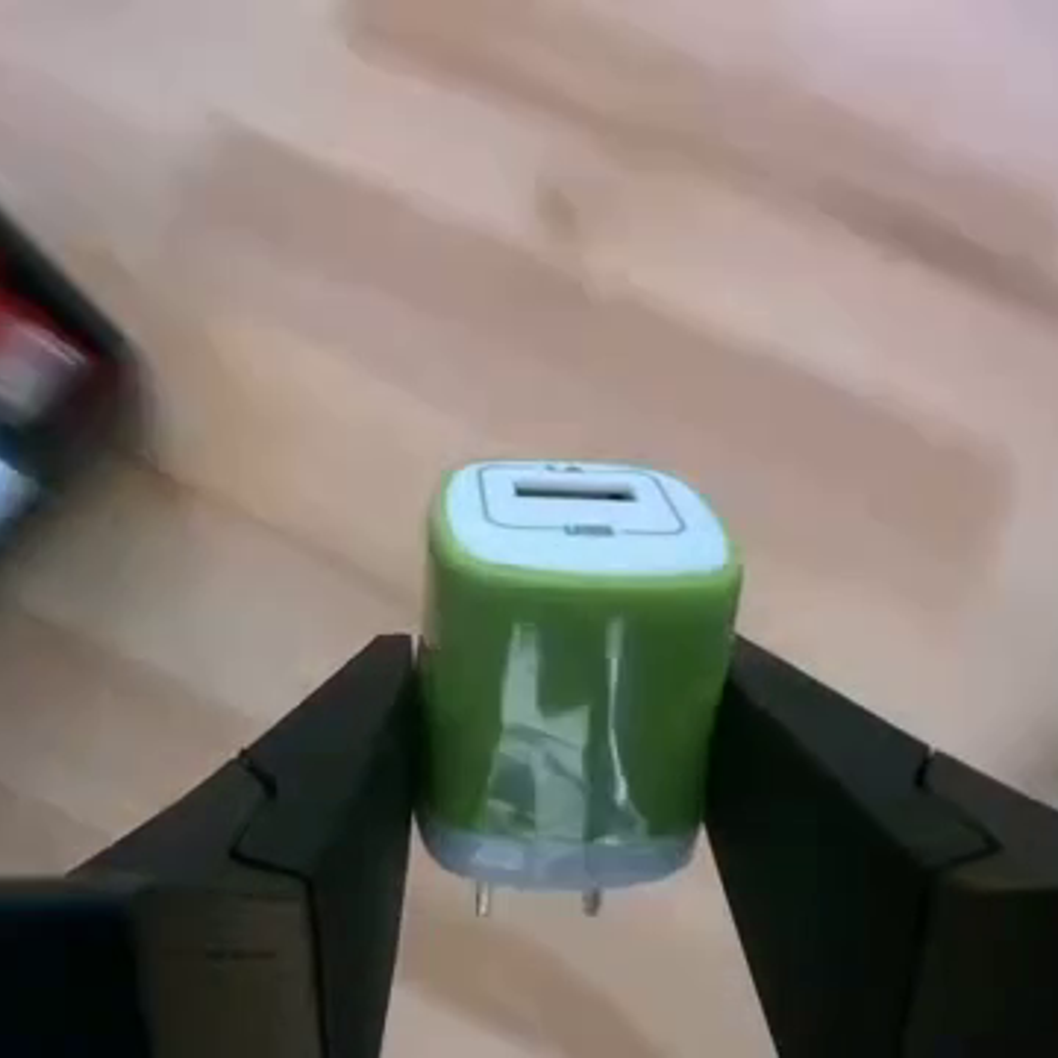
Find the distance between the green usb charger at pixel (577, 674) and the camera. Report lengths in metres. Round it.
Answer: 0.08 metres
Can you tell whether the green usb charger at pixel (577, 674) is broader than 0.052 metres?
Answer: nope
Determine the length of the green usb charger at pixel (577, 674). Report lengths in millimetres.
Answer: 42 millimetres
